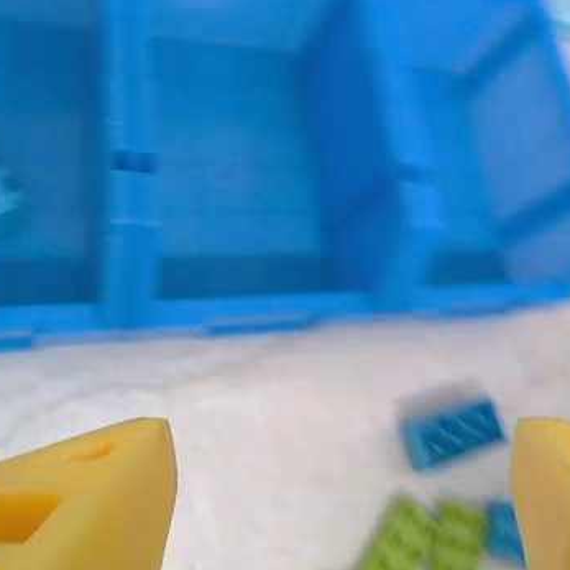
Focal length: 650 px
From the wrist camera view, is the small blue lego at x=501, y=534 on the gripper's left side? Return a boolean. false
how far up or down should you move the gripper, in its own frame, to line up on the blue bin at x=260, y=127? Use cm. 8.1 down
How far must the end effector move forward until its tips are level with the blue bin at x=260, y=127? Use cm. 38.0
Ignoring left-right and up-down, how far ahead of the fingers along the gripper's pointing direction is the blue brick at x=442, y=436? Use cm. 23.5
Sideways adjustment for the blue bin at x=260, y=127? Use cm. 5.6 left
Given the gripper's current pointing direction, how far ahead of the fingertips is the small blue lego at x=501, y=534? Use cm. 20.1
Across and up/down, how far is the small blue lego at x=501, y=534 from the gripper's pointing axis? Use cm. 10.2 right and 28.6 down
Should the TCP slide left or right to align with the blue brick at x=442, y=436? right
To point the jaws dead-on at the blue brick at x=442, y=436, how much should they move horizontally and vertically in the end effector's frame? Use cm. 6.7 right and 23.7 down
